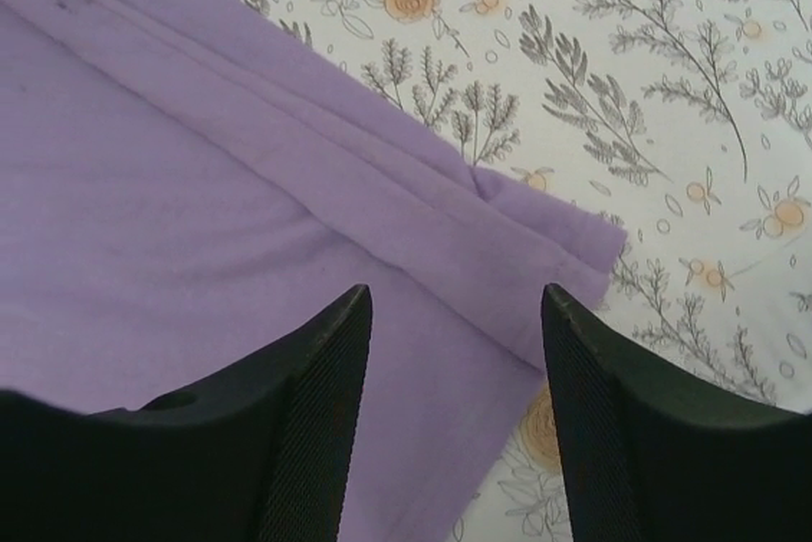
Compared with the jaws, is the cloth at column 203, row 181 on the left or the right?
Left.

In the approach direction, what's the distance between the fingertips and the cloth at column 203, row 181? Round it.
Around 11 centimetres.

